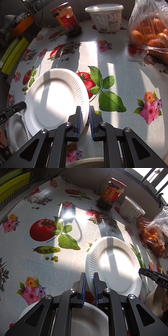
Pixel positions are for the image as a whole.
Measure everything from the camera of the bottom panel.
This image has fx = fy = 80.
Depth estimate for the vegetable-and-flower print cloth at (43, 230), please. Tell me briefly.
Maybe 6.3 inches.
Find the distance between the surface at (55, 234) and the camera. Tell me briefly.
Looks like 6.5 inches.
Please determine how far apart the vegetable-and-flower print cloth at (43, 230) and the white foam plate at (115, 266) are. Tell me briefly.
Looks like 7.2 inches.
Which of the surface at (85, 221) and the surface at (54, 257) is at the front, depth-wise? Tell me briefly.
That would be the surface at (54, 257).
